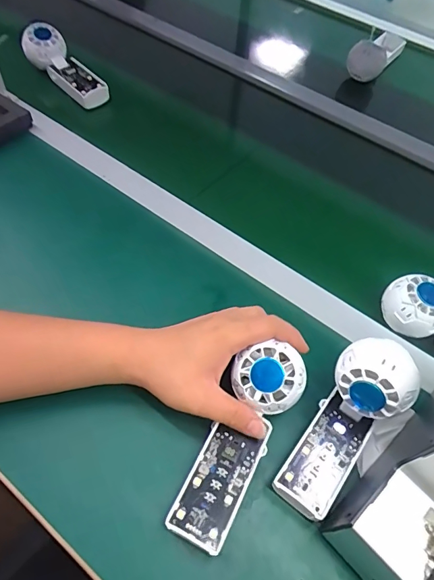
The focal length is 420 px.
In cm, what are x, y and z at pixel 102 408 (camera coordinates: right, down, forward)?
(-10.2, 10.6, 37.3)

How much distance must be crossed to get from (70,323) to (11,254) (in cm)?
22.9

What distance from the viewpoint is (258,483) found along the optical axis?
0.352m

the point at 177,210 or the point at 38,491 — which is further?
the point at 177,210

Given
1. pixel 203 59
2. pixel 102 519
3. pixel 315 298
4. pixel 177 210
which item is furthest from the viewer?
pixel 203 59

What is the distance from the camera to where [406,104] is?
0.798m

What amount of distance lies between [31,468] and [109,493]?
6.8 centimetres

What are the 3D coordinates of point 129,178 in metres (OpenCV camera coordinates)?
(-0.114, -0.146, 0.544)

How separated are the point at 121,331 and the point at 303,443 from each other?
0.594 feet

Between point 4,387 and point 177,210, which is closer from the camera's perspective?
point 4,387

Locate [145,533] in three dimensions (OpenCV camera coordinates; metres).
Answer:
(-0.057, 0.193, 0.330)

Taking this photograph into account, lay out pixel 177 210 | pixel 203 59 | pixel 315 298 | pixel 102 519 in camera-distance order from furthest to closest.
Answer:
pixel 203 59 → pixel 177 210 → pixel 315 298 → pixel 102 519

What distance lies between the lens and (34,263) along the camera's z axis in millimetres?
529

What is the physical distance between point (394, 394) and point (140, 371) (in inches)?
7.87

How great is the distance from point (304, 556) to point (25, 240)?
0.469 m

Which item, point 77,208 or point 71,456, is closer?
point 71,456

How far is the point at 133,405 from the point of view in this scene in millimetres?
375

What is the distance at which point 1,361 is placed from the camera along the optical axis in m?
0.341

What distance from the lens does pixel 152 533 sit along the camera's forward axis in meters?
0.330

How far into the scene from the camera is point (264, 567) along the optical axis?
322 millimetres

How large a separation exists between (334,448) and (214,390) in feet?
0.369

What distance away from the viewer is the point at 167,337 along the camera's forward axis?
35.8 centimetres

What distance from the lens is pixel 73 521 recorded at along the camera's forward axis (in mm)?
332
